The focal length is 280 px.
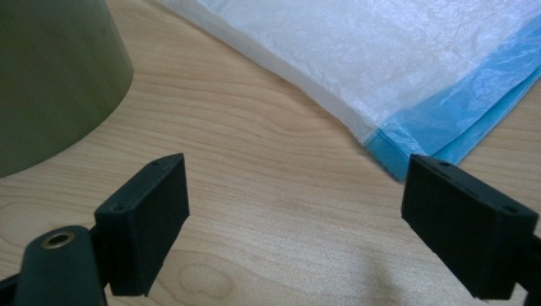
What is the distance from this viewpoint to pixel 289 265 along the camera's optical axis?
0.389 ft

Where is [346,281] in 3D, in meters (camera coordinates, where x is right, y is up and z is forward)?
(0.031, -0.053, 0.113)

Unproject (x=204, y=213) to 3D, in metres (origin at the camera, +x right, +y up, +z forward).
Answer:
(-0.033, -0.031, 0.139)

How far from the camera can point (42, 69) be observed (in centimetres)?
15.1

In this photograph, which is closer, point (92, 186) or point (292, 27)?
point (92, 186)

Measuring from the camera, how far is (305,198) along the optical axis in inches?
5.47

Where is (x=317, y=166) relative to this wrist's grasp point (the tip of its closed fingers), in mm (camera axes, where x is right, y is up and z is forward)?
(17, -1, 38)

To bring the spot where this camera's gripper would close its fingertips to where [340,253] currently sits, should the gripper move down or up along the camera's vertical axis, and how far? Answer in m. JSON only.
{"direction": "down", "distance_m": 0.037}

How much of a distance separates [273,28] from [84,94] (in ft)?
0.529

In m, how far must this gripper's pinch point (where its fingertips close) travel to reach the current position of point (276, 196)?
0.033

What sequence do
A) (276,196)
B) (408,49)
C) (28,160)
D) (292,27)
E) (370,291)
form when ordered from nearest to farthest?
(370,291)
(276,196)
(28,160)
(408,49)
(292,27)

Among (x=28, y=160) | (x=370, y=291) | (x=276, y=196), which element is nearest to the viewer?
(x=370, y=291)

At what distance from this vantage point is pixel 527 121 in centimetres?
16.2

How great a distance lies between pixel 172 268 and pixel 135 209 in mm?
70

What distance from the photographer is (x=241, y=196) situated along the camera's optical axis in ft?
0.469

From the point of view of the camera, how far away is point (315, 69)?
0.662 ft

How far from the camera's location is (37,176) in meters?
0.165

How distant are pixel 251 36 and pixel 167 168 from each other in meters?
0.186

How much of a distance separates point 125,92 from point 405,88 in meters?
0.198

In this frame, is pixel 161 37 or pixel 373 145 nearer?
pixel 373 145

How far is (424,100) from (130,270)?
0.572 ft

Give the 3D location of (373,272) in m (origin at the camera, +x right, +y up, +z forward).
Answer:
(0.043, -0.049, 0.114)

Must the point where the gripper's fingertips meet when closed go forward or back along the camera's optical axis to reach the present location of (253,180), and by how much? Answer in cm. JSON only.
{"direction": "forward", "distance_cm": 3.6}

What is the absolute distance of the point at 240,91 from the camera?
0.199 m

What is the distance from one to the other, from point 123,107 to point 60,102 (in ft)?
0.133

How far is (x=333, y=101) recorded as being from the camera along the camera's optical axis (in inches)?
6.74

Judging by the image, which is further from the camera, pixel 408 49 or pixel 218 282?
pixel 408 49
